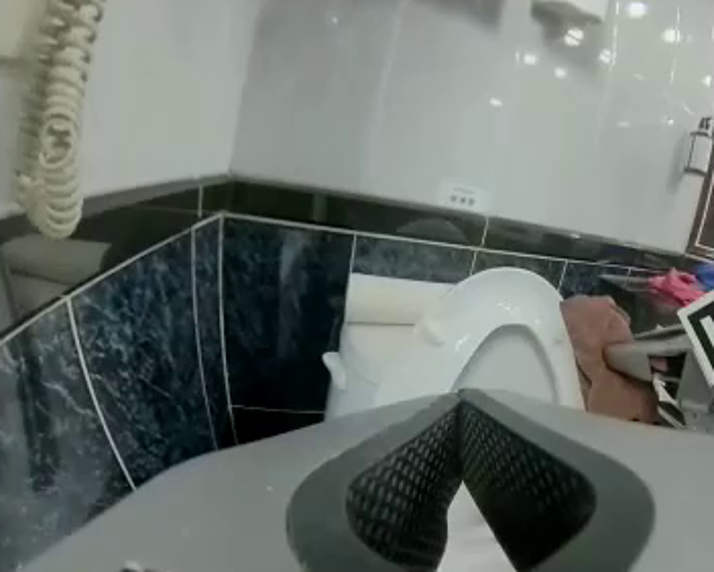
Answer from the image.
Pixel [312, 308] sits 23 in from the camera.
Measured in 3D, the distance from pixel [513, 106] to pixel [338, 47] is 13 in.
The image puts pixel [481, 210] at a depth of 21 in.
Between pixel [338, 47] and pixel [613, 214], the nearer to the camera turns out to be pixel [338, 47].
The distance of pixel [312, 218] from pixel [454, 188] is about 10 in.
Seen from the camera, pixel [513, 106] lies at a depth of 18 in.
